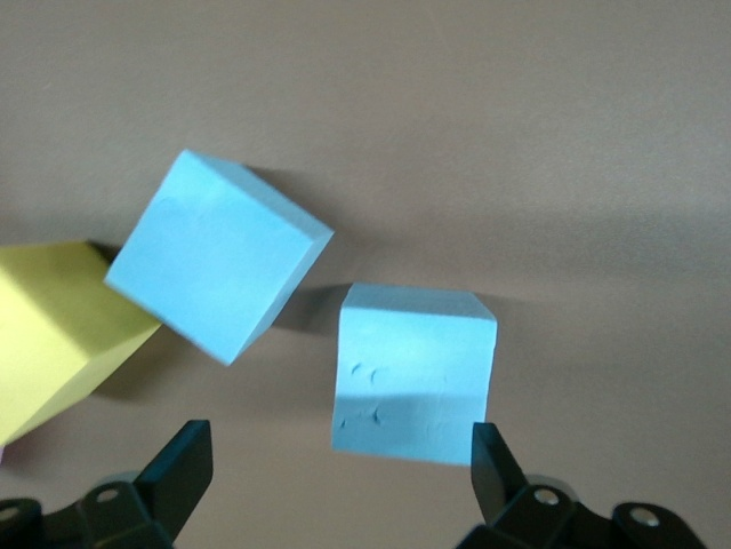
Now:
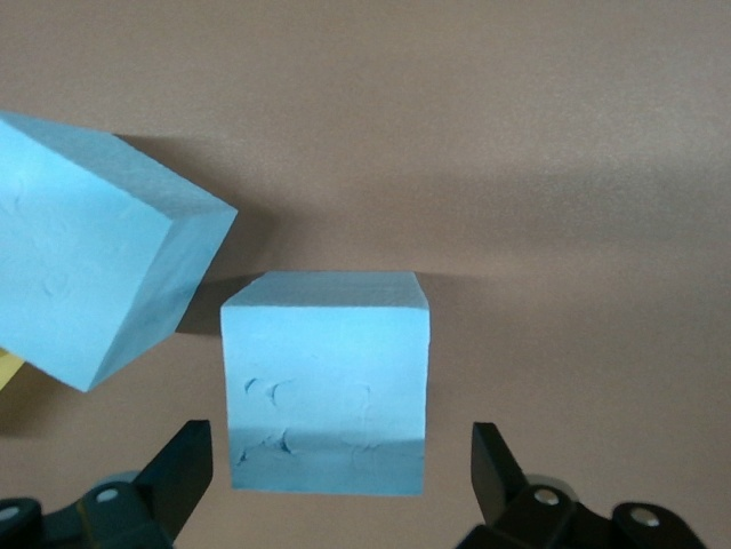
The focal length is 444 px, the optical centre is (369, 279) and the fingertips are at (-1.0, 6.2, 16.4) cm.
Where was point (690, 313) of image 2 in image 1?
[696, 344]
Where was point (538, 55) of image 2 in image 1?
[584, 128]
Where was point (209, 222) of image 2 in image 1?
[321, 242]
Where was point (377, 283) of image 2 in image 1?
[447, 298]
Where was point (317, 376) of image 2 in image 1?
[408, 366]
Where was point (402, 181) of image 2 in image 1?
[468, 219]
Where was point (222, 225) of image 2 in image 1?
[323, 244]
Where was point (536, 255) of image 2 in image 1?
[571, 286]
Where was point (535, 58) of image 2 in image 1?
[581, 131]
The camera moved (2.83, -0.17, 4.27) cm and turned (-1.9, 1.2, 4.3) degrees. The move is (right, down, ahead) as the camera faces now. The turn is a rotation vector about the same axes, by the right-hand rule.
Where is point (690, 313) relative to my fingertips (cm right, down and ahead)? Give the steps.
Same point in image 1: (696, 344)
Lens distortion: small
With the camera's turn undone = (696, 344) rotated by (1.9, -1.2, -4.3) degrees = (684, 304)
Disparity in y = 304 - 313 = -9 px, too small to triangulate
Depth ~ 18.2 cm
Right of the camera = (x - centre x) * depth / focal length = (690 - 369) * 18.2 / 444 = 13.2 cm
Down from the camera = (y - centre y) * depth / focal length = (313 - 279) * 18.2 / 444 = 1.4 cm
Offset = (right, down, depth) - fingertips = (13.2, 1.4, 18.2) - (-1.0, 6.2, 16.4) = (14.2, -4.8, 1.8) cm
Is that point where the fingertips would close? no
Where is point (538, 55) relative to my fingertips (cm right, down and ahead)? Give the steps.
Same point in image 1: (584, 128)
Lens distortion: small
With the camera's turn undone = (584, 128) rotated by (1.9, -1.2, -4.3) degrees = (563, 97)
Disparity in y = 97 - 55 = 42 px
Pixels from centre = 97 - 279 = -182 px
Depth = (focal length * move down - pixels from centre * move ahead) / disparity = (444 * (-0.17) - (-182) * 4.27) / 42 = (-75.48 - (-777.14)) / 42 = 701.66 / 42 = 16.7 cm
Right of the camera = (x - centre x) * depth / focal length = (538 - 369) * 16.7 / 444 = 6.4 cm
Down from the camera = (y - centre y) * depth / focal length = (55 - 279) * 16.7 / 444 = -8.4 cm
Offset = (right, down, depth) - fingertips = (6.4, -8.4, 16.7) - (-1.0, 6.2, 16.4) = (7.4, -14.6, 0.3) cm
Is that point where the fingertips would close? no
